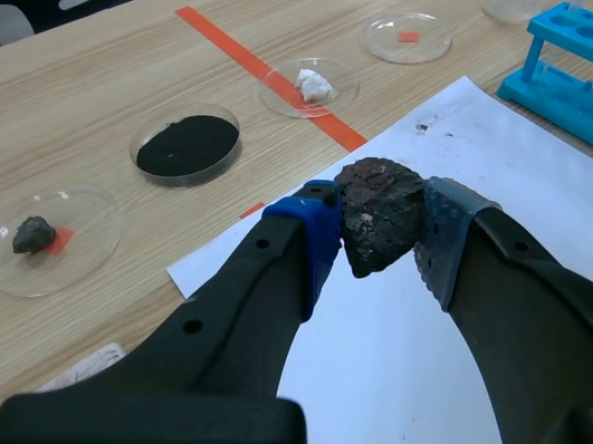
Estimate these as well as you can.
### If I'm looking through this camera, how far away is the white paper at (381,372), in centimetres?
24.2 centimetres

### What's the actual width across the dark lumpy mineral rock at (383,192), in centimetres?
2.7 centimetres

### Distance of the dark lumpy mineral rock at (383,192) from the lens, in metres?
0.144 metres

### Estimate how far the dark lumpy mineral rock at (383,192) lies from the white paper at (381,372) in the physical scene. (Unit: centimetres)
13.8 centimetres

